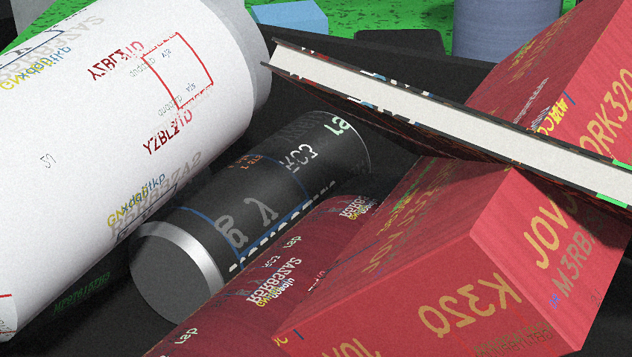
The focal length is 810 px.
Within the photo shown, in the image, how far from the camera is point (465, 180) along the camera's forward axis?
0.731 feet

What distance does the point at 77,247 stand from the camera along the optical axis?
261 millimetres

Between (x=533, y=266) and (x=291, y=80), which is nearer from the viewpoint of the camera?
(x=533, y=266)

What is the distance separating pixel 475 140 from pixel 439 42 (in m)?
0.465

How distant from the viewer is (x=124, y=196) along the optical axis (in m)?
0.274

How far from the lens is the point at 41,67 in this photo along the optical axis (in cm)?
26.8

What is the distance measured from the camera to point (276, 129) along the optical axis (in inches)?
20.22

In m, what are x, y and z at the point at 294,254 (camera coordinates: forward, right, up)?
(0.283, -0.008, -0.027)

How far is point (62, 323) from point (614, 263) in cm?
24.9

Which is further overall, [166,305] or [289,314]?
[166,305]

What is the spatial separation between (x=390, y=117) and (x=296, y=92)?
27.4 centimetres

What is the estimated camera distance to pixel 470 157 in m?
0.228

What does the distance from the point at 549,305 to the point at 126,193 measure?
5.93 inches

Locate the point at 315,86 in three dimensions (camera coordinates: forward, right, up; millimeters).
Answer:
(235, 0, 27)

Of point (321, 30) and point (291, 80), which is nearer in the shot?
point (291, 80)

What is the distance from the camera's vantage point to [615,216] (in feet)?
0.672

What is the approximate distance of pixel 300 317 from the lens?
0.238 metres
